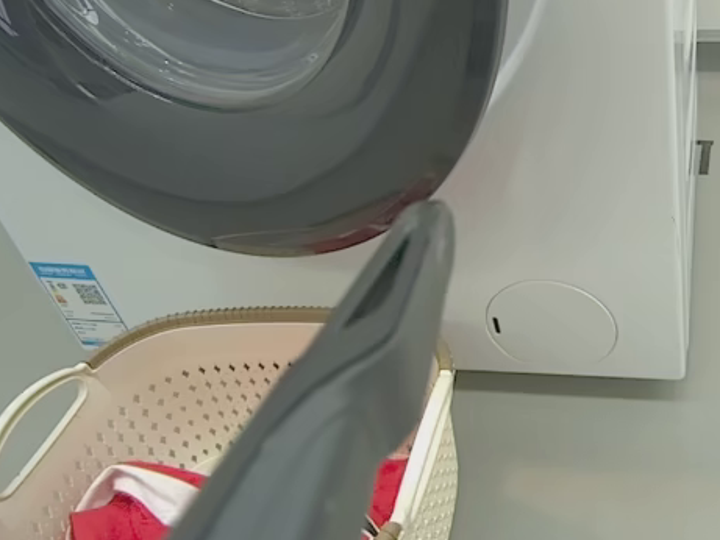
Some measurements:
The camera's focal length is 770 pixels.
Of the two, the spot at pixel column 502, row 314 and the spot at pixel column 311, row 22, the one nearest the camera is the spot at pixel column 311, row 22.
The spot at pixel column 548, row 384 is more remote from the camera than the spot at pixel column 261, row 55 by 12 cm.
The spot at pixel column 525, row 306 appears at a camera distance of 59 cm.
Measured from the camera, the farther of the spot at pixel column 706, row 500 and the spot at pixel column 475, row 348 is the spot at pixel column 475, row 348.
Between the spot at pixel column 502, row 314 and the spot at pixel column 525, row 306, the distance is 2 cm.
